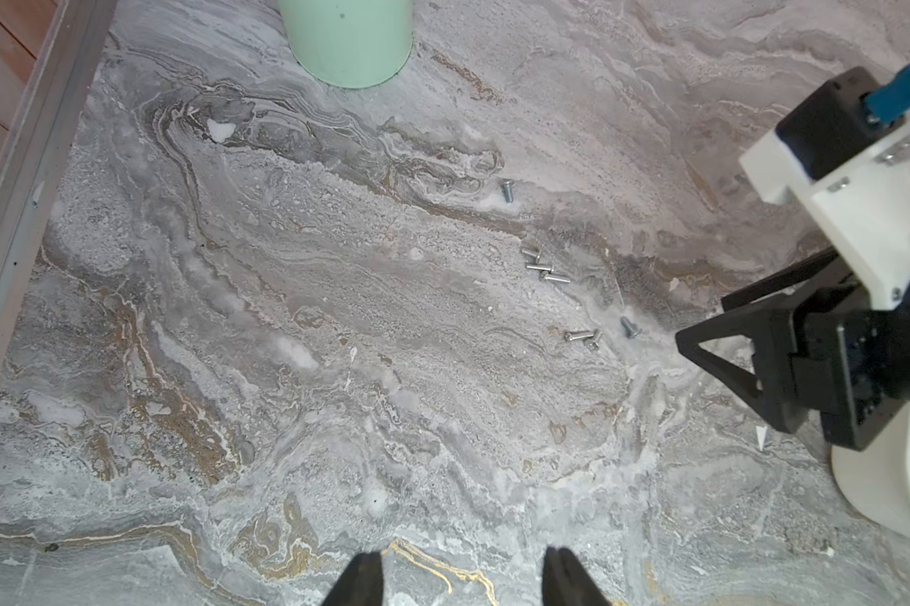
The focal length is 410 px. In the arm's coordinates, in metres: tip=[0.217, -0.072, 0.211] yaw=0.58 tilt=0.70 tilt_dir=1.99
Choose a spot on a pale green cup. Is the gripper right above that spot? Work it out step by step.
Pale green cup: at (348, 21)
Where the gripper would land: (426, 475)
Offset right in the picture: about -0.060 m
Offset up in the picture: about 0.292 m
Picture right, in the arm's axes = (cos(yaw), sin(yaw)) = (cos(0.58), sin(0.58)) = (0.836, 0.548)
Picture up, in the arm's axes = (-sin(yaw), cos(yaw)) = (-0.548, 0.836)
Move = offset right * picture right + offset up * picture up = -0.060 * (0.836, 0.548) + 0.292 * (-0.548, 0.836) = (-0.210, 0.211) m
Target = tip + move = (0.217, -0.072) + (-0.210, 0.211) = (0.007, 0.139) m
Length of the move = sqrt((-0.210)^2 + 0.211^2) = 0.298 m
Lined up (within 0.02 m)? 0.298 >= 0.02, so no
